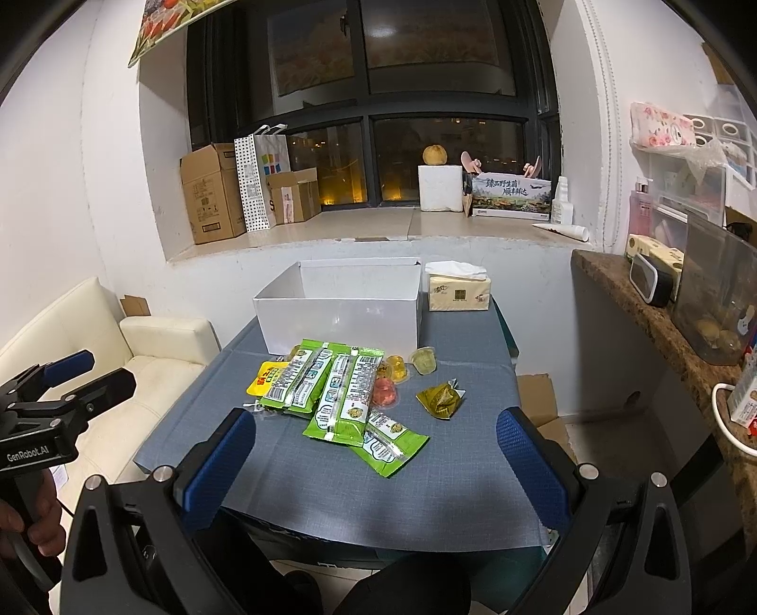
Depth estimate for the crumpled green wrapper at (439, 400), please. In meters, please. Depth: 0.369 m.
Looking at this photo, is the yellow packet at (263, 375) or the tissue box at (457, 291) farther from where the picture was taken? My answer is the tissue box.
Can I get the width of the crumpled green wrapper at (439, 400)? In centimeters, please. About 5.1 cm across.
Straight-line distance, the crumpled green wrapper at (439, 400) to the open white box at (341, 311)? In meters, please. Roughly 0.205 m.
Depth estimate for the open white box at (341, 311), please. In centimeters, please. It's 46.0 cm away.
